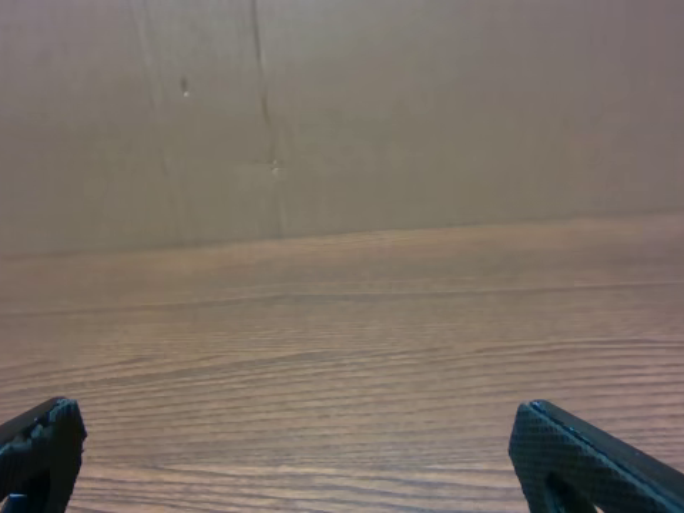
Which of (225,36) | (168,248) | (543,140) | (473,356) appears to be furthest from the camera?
(168,248)

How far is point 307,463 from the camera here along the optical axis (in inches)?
12.04

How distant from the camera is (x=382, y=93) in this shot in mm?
569

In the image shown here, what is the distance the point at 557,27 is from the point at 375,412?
475 mm

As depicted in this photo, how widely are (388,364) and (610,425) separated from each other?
0.16 m

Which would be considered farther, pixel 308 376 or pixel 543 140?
pixel 543 140

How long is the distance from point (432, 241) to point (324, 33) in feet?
0.93

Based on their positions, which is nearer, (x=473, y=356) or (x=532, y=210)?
(x=473, y=356)

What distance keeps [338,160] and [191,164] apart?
0.20m

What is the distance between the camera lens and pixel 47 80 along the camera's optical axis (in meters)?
0.56

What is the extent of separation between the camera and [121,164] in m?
0.60

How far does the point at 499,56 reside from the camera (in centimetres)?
55.4

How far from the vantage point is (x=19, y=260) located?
25.69 inches

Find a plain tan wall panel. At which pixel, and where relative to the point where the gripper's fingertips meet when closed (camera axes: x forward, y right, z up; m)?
[443, 116], offset (0.486, 0.133, 0.207)

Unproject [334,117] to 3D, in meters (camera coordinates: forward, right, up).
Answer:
(0.581, -0.011, 0.174)

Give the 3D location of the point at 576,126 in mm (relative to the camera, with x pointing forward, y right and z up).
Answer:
(585, 281, 158)

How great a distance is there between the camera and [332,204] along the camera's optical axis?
2.050 feet

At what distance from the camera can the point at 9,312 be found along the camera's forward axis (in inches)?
20.17
